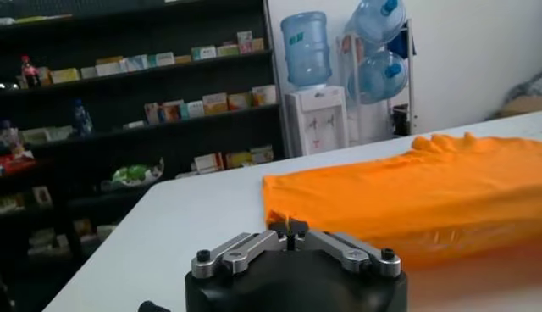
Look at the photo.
**Assess if the surface at column 352, row 137 is at a larger distance from the camera than the surface at column 523, row 298.**
yep

**Assess if the surface at column 419, row 40 is at a larger distance from the camera than the surface at column 254, row 228.**
yep

**Assess if the surface at column 147, row 289 is at a larger distance from the camera than the surface at column 539, row 169.**
nope

**Find the distance between the surface at column 417, row 48 and the camera.**
around 1908 mm

**I need the actual distance from the surface at column 352, row 137 to the surface at column 523, row 298, not the on-screen one.**
around 1818 mm

